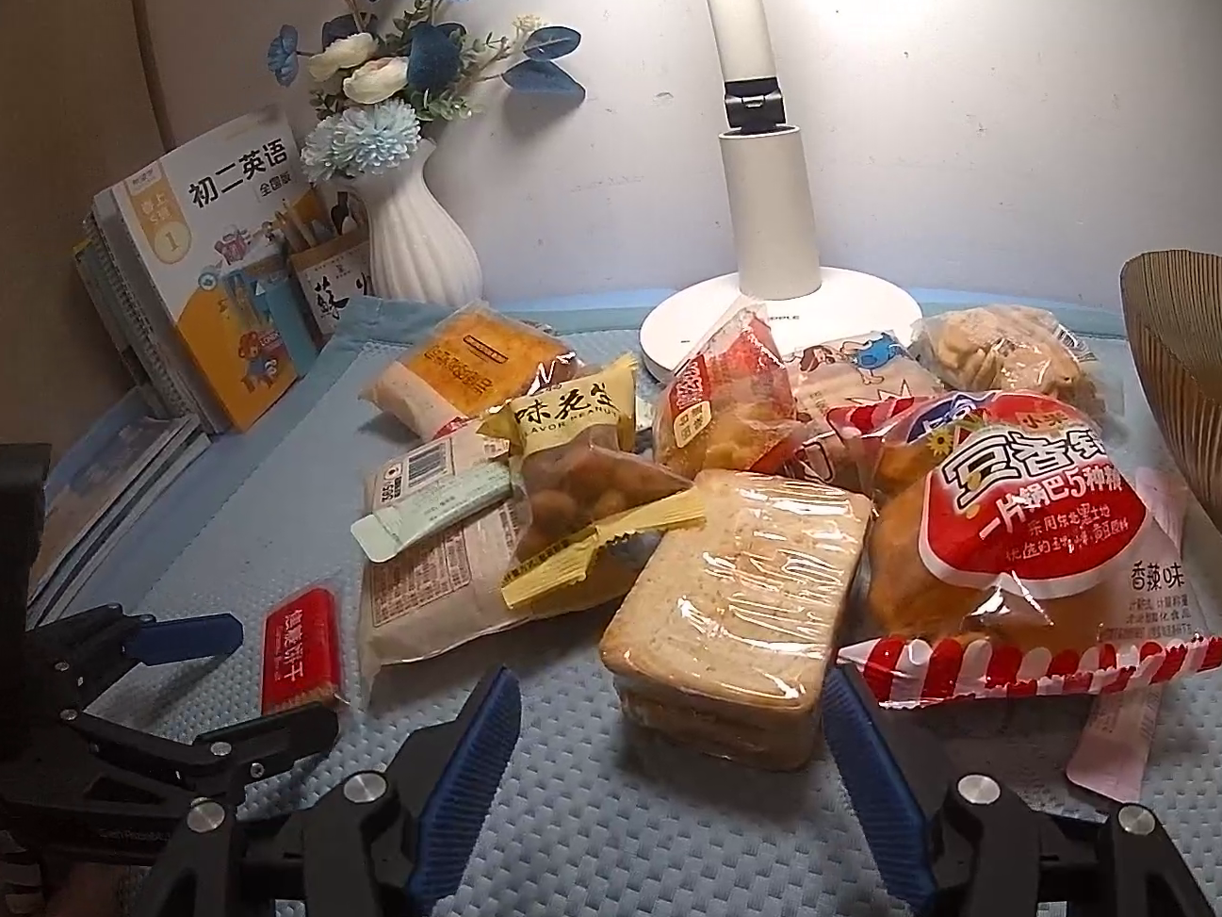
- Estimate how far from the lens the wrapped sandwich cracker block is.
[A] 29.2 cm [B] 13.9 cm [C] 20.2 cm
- B
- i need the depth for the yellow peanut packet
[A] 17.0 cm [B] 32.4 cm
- A
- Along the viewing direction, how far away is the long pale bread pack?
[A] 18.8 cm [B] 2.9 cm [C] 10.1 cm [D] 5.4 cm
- A
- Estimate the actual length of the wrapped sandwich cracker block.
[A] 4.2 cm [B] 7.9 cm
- B
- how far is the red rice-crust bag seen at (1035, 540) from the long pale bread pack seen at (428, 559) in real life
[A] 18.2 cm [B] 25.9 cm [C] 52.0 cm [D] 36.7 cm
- A
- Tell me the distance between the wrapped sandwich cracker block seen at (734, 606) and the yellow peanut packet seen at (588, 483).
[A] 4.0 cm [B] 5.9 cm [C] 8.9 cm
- B
